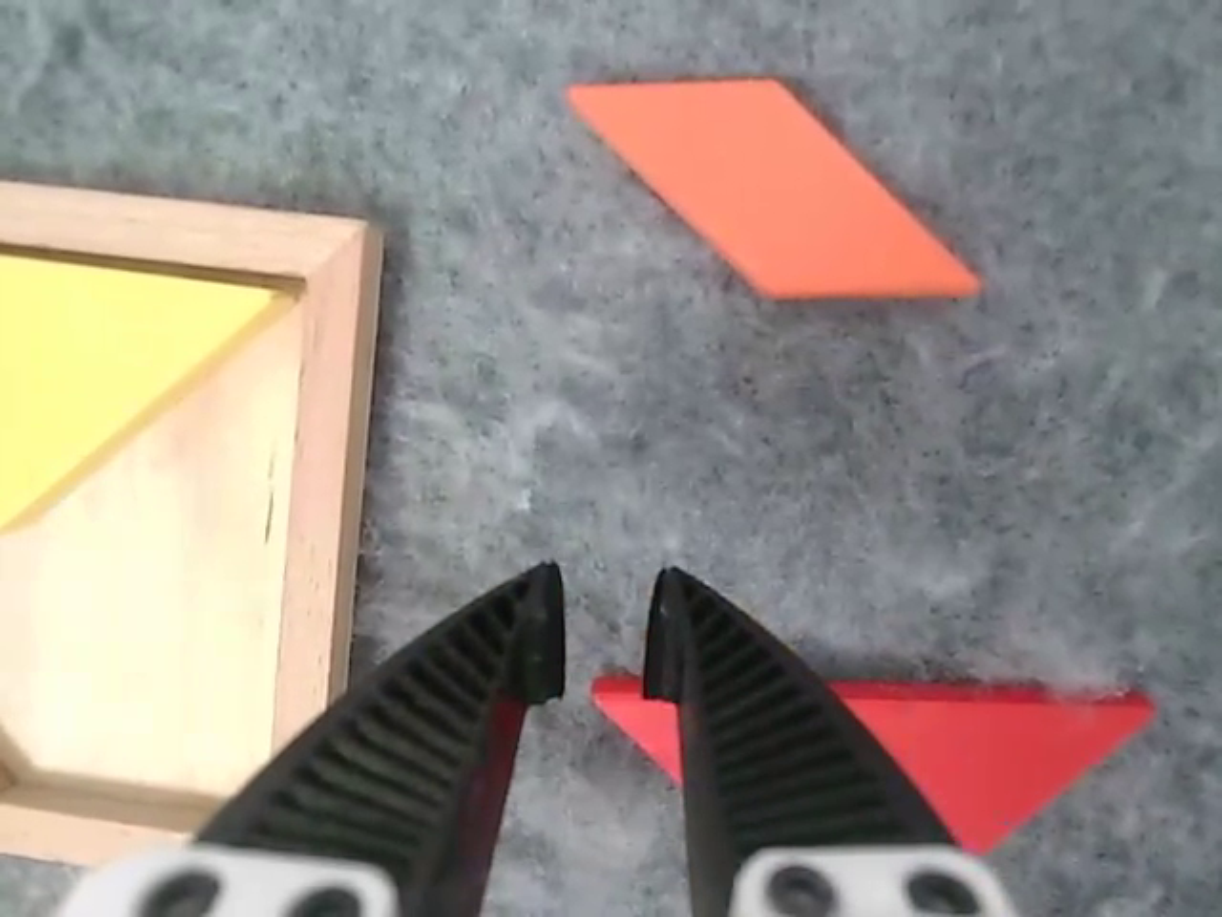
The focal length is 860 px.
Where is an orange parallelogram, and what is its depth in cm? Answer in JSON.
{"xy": [774, 186], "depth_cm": 14.2}
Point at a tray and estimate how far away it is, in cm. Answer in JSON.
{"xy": [329, 480], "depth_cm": 15.5}
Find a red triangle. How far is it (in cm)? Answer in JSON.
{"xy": [917, 747], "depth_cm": 15.0}
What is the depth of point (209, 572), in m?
0.162
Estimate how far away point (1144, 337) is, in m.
0.147
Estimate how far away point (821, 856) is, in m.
0.076
